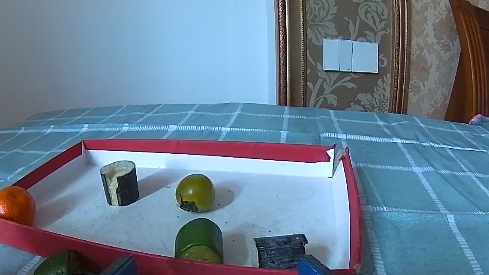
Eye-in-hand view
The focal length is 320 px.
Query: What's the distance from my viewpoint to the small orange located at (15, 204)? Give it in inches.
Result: approx. 10 in
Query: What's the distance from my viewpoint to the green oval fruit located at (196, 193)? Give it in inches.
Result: approx. 11 in
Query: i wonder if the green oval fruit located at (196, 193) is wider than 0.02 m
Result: yes
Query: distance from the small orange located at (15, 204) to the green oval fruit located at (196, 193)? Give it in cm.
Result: approx. 16 cm
